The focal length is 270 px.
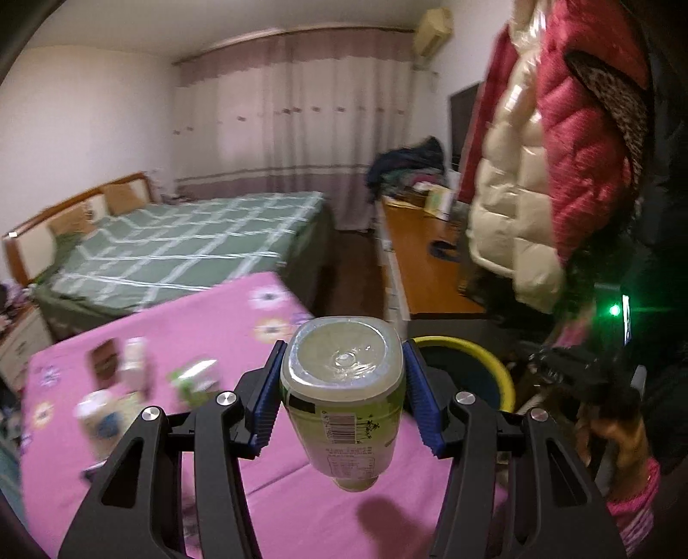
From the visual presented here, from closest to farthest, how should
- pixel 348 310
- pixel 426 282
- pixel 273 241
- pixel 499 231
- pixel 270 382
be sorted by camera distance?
1. pixel 270 382
2. pixel 499 231
3. pixel 426 282
4. pixel 273 241
5. pixel 348 310

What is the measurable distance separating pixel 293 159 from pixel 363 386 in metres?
3.085

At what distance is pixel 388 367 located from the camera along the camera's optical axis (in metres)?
0.088

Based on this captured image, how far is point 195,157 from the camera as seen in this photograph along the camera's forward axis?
8.903 ft

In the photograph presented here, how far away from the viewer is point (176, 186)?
288.5 centimetres

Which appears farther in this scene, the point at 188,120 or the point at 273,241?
the point at 188,120

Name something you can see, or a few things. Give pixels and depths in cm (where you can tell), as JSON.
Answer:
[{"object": "clear plastic bottle", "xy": [346, 413]}, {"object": "pink tablecloth", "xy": [207, 327], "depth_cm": 40.9}, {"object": "yellow-rimmed bin", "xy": [469, 346], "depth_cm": 44.1}]

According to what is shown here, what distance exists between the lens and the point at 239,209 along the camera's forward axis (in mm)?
1855

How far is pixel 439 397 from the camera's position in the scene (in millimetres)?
74

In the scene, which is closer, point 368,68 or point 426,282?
point 426,282

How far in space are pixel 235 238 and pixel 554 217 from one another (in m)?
1.338

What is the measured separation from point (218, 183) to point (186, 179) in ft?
1.636

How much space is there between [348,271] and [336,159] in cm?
135.3

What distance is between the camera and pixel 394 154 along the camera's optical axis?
2.158 m

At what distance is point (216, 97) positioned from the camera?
2.365 metres

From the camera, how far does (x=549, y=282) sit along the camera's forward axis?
1.204 feet

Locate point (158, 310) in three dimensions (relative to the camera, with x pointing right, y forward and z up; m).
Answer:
(-0.356, 0.424, -0.053)

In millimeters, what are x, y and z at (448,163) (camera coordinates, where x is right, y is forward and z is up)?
(918, 1983, 1035)
